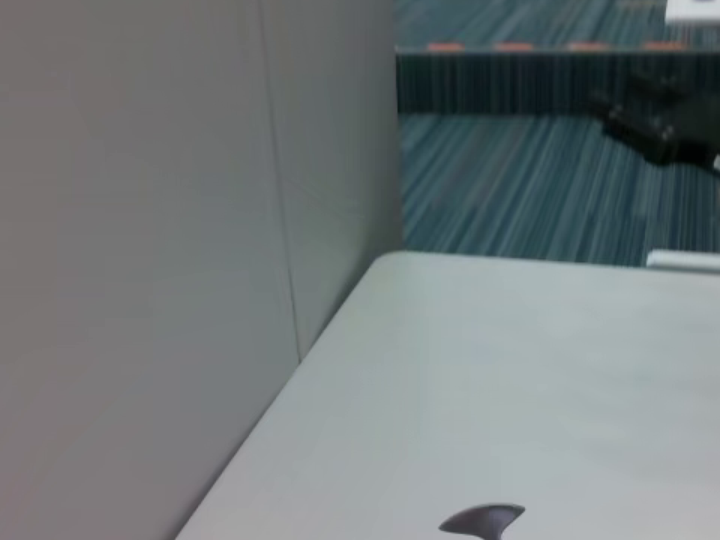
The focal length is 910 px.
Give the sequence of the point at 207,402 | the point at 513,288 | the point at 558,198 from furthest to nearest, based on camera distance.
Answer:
the point at 558,198 → the point at 513,288 → the point at 207,402

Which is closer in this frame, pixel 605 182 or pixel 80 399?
pixel 80 399

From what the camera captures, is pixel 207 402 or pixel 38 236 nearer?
pixel 38 236

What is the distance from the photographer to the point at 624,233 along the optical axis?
2.280m

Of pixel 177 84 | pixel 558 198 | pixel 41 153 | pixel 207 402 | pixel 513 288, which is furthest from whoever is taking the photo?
pixel 558 198

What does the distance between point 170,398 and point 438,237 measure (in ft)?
5.948

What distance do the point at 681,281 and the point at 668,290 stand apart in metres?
0.022

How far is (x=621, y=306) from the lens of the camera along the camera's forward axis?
0.776m

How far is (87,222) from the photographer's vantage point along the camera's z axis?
0.488 meters

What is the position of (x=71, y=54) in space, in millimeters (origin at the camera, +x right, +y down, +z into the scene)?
(-147, -110, 461)

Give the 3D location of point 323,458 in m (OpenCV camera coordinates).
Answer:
(-0.026, 0.131, 0.641)

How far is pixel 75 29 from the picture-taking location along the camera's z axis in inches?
18.21

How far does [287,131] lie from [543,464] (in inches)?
12.41

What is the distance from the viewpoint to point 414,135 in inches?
118.26

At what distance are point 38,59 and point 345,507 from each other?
335 mm

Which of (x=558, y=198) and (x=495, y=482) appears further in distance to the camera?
(x=558, y=198)

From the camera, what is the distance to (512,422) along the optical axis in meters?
0.656

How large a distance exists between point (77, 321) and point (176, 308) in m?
0.106

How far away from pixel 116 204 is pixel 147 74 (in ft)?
0.264

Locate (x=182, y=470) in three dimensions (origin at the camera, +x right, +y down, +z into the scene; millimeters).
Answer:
(-119, 135, 616)

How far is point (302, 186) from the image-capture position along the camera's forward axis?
75.4 cm

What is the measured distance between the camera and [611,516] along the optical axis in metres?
0.569

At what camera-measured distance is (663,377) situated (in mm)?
686
